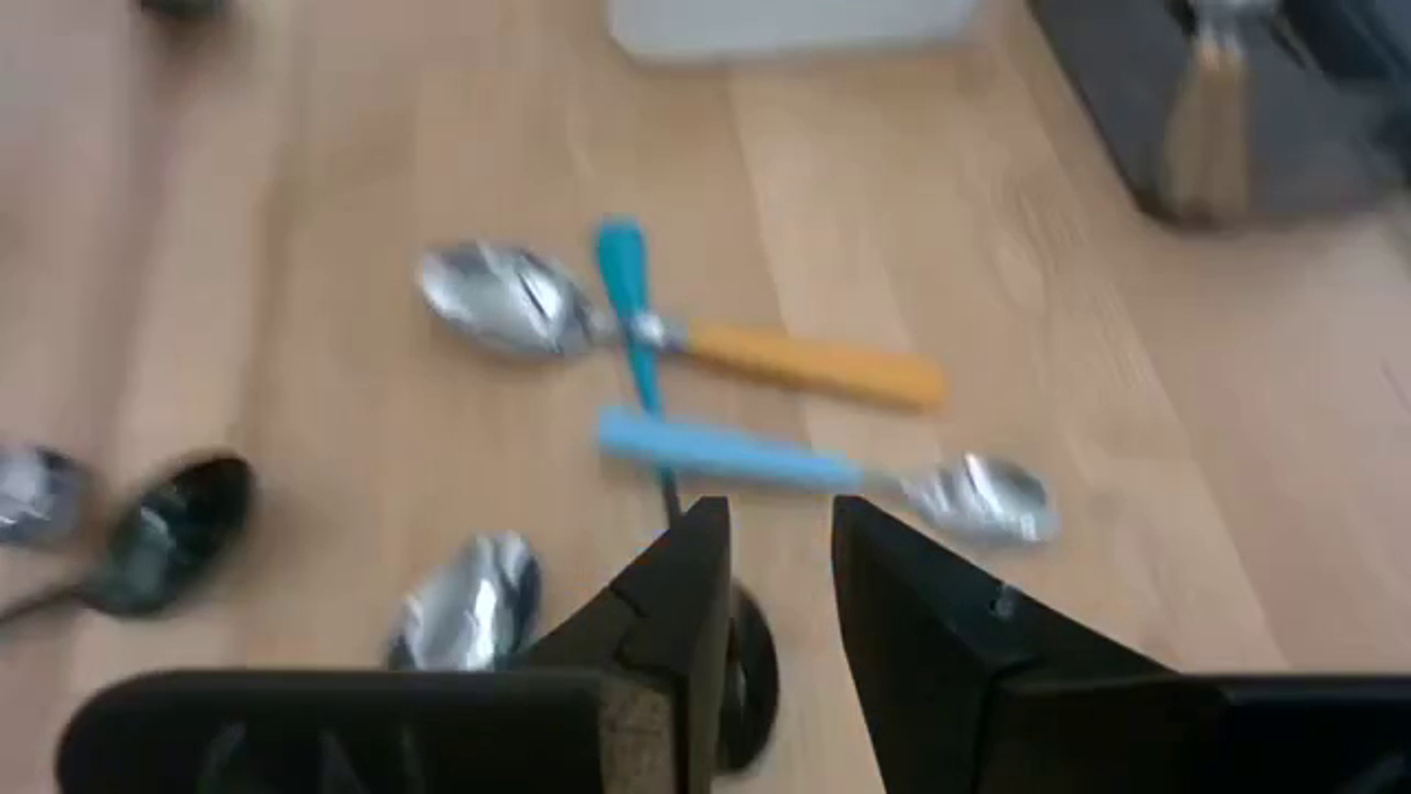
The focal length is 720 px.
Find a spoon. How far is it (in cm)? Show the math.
Pixel: (977, 497)
Endpoints: (597, 428), (1055, 511)
Size in pixels = sqrt((1055 - 597)^2 + (511 - 428)^2) = 465 px
True size ≈ 15.4 cm
Depth = focal length * true size / size in pixels = 720 * 15.4 / 465 = 23.8 cm
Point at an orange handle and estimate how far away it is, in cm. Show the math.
Pixel: (865, 373)
Endpoints: (686, 343), (945, 387)
Size in pixels = sqrt((945 - 686)^2 + (387 - 343)^2) = 263 px
True size ≈ 9.6 cm
Depth = focal length * true size / size in pixels = 720 * 9.6 / 263 = 26.3 cm
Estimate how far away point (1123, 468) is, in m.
0.26
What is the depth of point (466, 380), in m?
0.26
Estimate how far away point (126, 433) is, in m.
0.24
